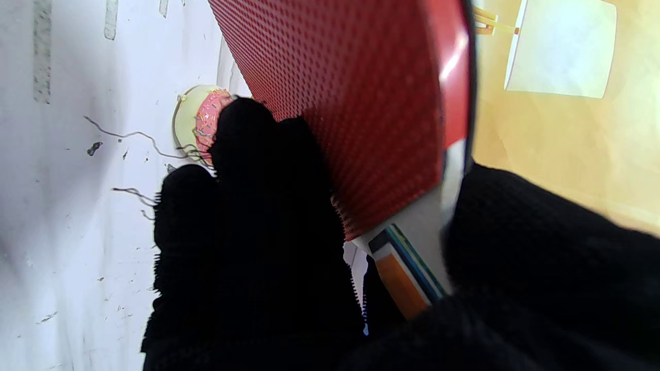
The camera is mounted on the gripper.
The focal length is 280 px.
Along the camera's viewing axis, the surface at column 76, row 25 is 0.165 m out.
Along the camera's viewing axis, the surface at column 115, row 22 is 0.188 m out.
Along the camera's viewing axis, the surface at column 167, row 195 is 0.089 m out.
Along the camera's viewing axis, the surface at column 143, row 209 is 0.266 m out.
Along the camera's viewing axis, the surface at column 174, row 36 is 0.245 m out.
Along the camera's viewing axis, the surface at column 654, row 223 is 0.443 m out.
